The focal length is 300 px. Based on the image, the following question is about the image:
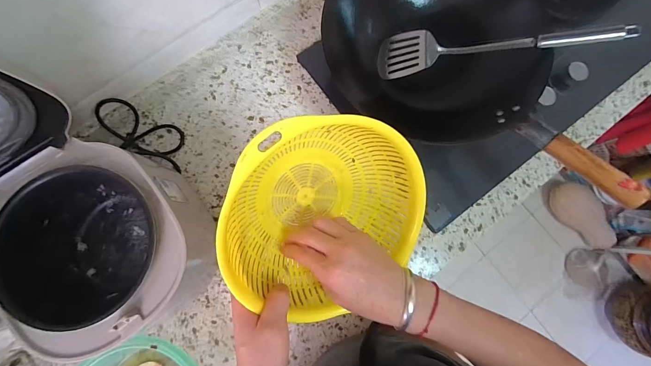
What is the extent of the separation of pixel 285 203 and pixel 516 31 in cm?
43.4

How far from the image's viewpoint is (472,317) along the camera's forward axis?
290 mm

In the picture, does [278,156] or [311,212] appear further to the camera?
[311,212]

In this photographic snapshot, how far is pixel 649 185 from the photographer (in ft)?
3.87

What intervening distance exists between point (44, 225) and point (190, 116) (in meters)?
0.28

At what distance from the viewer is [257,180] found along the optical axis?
12.48 inches

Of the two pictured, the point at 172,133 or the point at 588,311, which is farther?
the point at 588,311

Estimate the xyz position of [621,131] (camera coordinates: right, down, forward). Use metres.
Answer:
(0.968, -0.169, 0.953)

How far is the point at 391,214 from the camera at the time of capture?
36.1cm

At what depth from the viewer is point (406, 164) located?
12.20 inches

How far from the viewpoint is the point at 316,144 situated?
333 mm

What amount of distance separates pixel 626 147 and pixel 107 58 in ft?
4.75

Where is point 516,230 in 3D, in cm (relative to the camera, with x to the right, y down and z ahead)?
(82.8, 20.4, 127.4)

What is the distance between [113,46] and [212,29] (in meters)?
0.16

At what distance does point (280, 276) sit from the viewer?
1.112 feet

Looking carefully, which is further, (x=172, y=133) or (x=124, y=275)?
(x=172, y=133)

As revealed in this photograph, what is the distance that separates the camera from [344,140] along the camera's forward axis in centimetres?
33.1

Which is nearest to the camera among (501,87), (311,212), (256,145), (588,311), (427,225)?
(256,145)

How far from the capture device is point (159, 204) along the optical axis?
0.40m

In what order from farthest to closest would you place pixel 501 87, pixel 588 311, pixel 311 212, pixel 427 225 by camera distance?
pixel 588 311 → pixel 427 225 → pixel 501 87 → pixel 311 212

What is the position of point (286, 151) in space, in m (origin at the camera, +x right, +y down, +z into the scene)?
(-0.042, -0.034, 0.321)

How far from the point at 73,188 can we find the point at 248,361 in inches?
15.15

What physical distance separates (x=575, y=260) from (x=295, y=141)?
5.083ft
